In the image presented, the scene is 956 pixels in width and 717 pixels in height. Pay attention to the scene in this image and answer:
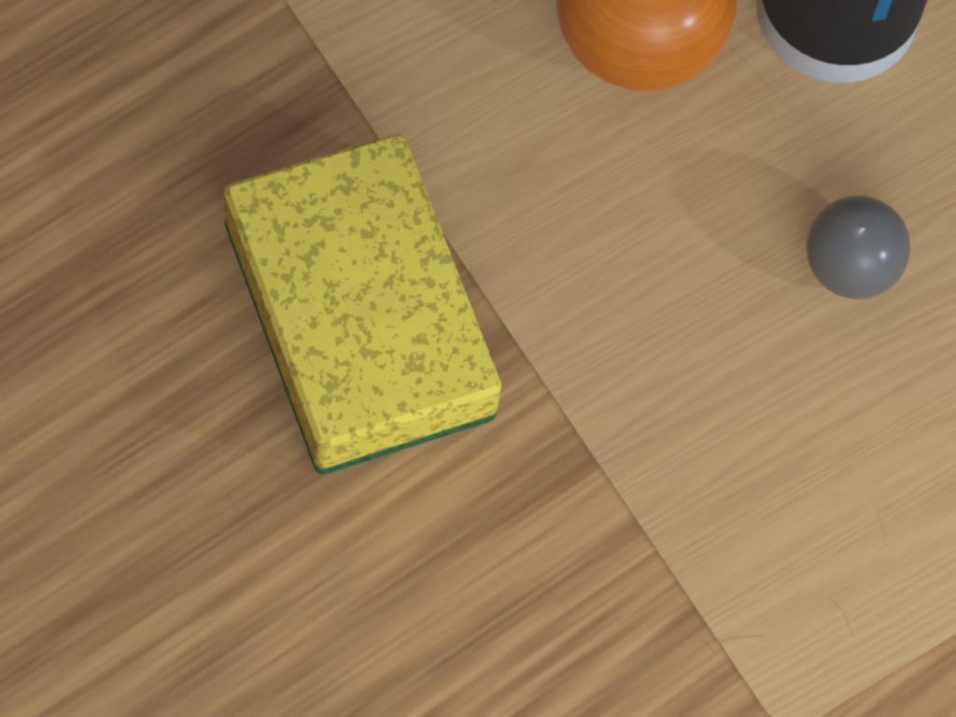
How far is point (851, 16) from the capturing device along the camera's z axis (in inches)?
55.47

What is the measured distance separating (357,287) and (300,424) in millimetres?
55

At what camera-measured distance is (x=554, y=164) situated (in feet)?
4.727

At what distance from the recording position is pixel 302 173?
1.398 m

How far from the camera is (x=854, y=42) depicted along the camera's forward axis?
1.428 metres

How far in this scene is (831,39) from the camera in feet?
4.688

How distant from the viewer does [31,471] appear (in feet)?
4.542

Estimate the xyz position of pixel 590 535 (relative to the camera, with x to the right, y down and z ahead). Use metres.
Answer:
(0.041, 0.065, 1.388)

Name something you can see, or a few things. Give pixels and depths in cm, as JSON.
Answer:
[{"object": "ball", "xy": [858, 247], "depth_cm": 139.5}]

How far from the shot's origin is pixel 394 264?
1.387m

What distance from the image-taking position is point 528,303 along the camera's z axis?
1419 mm

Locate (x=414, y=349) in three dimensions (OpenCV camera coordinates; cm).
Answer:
(-2.3, -0.3, 137.5)

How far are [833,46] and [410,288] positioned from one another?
0.190 metres

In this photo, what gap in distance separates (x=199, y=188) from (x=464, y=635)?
0.658ft

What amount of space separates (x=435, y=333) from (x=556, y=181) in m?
0.095
